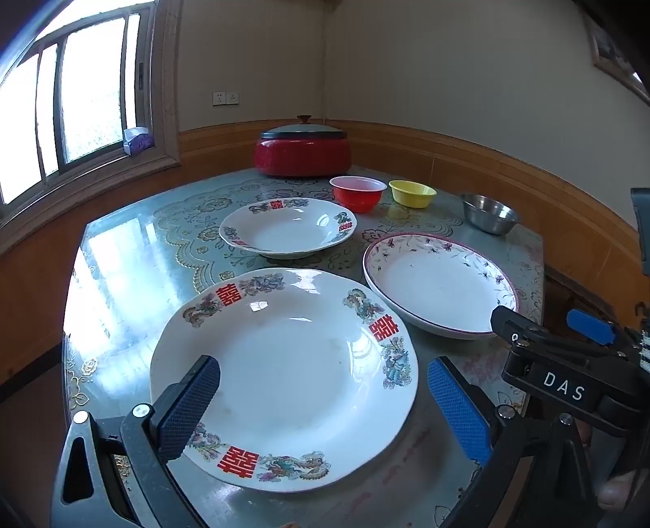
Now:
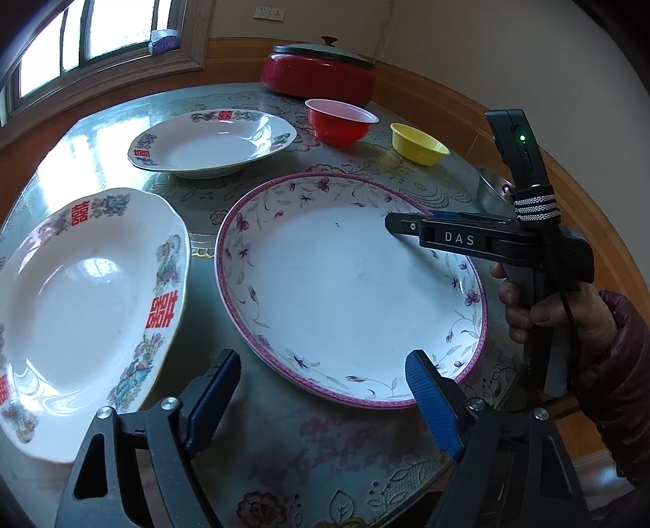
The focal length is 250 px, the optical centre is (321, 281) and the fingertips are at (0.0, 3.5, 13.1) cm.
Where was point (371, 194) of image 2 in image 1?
[417, 241]
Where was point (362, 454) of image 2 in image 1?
[495, 370]
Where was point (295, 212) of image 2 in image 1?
[385, 265]
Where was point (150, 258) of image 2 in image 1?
[338, 308]
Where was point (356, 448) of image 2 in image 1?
[491, 368]
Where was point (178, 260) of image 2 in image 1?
[371, 301]
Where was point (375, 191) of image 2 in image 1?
[419, 238]
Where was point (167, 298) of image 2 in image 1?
[382, 320]
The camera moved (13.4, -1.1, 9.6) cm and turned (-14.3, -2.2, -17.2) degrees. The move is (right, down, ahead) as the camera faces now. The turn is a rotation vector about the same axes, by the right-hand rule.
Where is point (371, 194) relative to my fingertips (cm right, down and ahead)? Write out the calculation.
Match in image 1: (417, 241)
Lens distortion: too large to triangulate
Estimated depth ≈ 23.6 cm
Right of the camera ≈ 5.1 cm
Down from the camera ≈ -8.8 cm
Offset = (right, down, depth) - fingertips = (5.1, -8.8, 23.6) - (0.0, 3.5, 13.1) = (5.1, -12.3, 10.5) cm
Between the fingers? no
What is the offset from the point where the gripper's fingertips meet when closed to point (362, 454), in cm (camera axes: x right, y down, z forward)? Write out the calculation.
Match in image 1: (495, 370)
Lens distortion: too large to triangulate
Estimated depth ≈ 11.7 cm
Right of the camera ≈ 2.3 cm
Down from the camera ≈ 9.9 cm
Offset = (right, down, depth) - fingertips = (2.3, 9.9, 11.7) - (0.0, 3.5, 13.1) = (2.3, 6.4, -1.4) cm
Between the fingers? no
